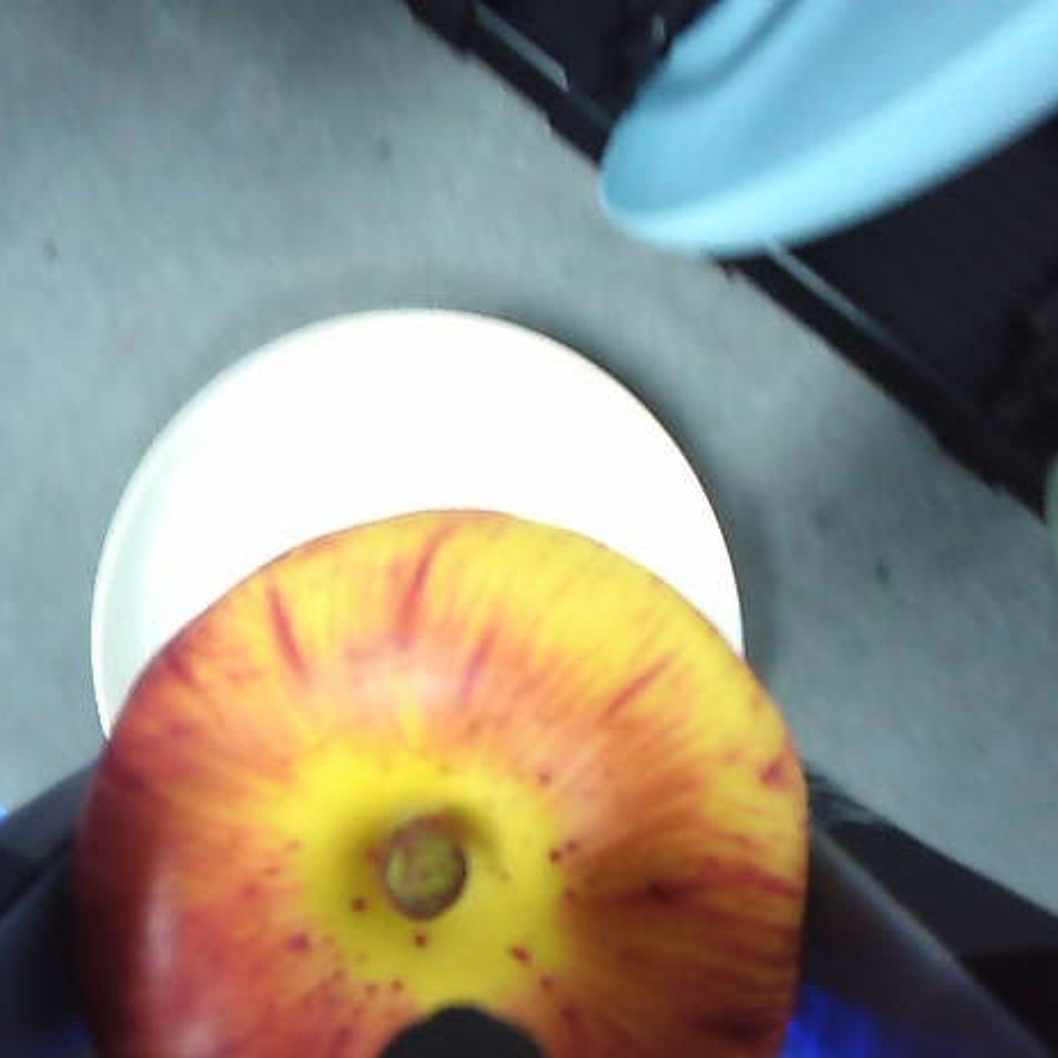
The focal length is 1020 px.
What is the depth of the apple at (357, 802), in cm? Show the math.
Physical size ≈ 6.5 cm
Edges: (87, 802), (806, 802)
Apparent size = 806 − 87 = 719 px
Distance from the camera = focal length × physical size ÷ apparent size = 1020 × 6.5 ÷ 719 = 9.2 cm
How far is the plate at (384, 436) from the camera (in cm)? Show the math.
Physical size ≈ 18.5 cm
Edges: (106, 539), (690, 464)
Apparent size = √((690 − 106)² + (539 − 464)²) = 589 px
Distance from the camera = focal length × physical size ÷ apparent size = 1020 × 18.5 ÷ 589 = 32.0 cm
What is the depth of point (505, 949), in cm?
8.6
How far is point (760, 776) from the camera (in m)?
0.091
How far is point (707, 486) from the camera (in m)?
0.343
